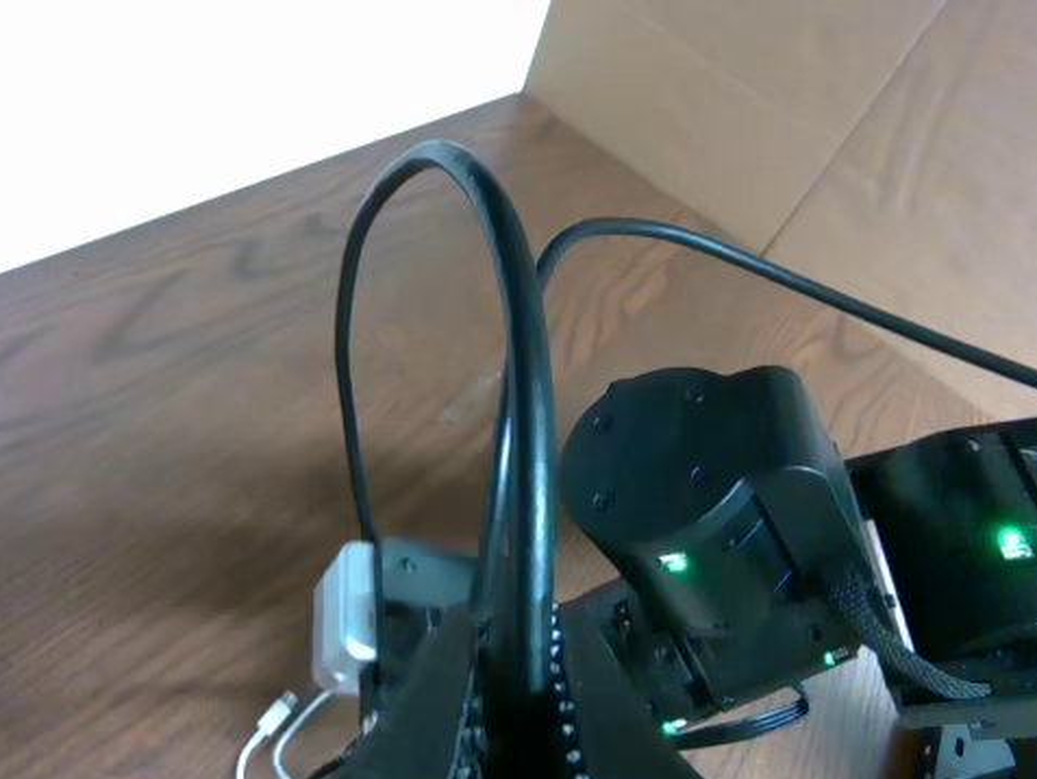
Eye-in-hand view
What is the longest dimension of the white charger block at (346, 612)? Report lengths in inches.
Answer: about 1.7 in
Can you tell how far the white charger block at (346, 612) is from the camera? Report lengths in inches.
Answer: about 8.2 in
